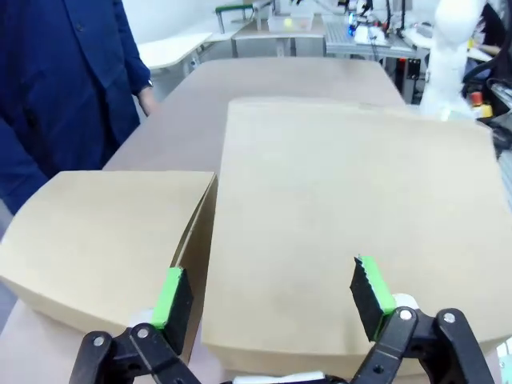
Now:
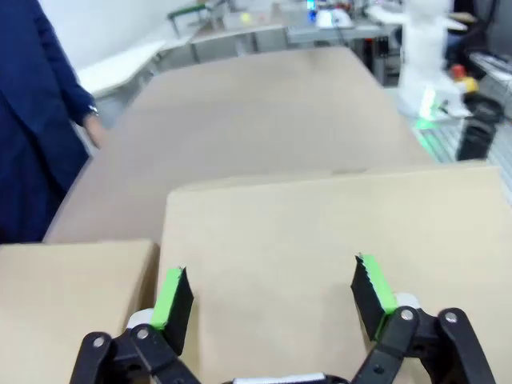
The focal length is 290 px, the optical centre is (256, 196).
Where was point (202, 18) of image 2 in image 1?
[246, 16]
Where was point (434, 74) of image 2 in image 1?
[454, 96]
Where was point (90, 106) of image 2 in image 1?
[147, 78]
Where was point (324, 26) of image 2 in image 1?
[361, 41]
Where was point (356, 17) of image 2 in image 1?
[392, 37]
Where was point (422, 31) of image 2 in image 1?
[446, 56]
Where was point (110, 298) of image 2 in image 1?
[172, 205]
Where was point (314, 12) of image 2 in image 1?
[353, 27]
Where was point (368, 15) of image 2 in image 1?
[404, 37]
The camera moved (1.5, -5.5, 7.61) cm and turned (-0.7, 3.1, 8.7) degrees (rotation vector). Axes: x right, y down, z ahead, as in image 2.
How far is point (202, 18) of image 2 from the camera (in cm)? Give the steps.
In image 1: (246, 16)
Lens distortion: too large to triangulate
Estimated depth ≈ 181.4 cm
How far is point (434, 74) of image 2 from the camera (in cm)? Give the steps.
In image 1: (454, 96)
Lens distortion: too large to triangulate
Estimated depth ≈ 58.3 cm
